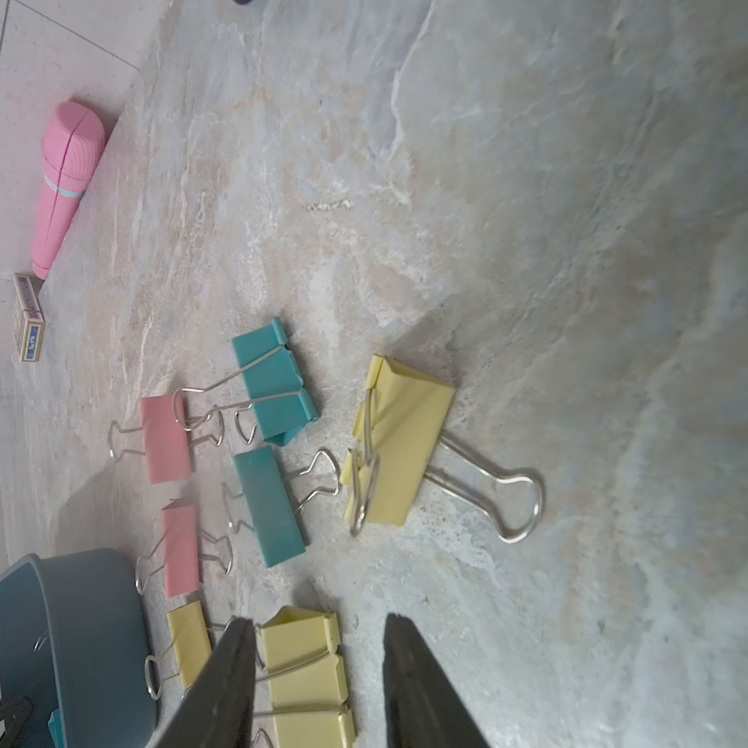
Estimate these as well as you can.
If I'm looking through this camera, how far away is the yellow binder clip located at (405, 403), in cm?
13.5 cm

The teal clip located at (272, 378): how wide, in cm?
2.5 cm

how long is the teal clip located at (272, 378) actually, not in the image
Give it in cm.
5.2 cm

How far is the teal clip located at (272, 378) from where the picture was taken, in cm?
19.2 cm

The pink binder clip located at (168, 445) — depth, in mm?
262 mm

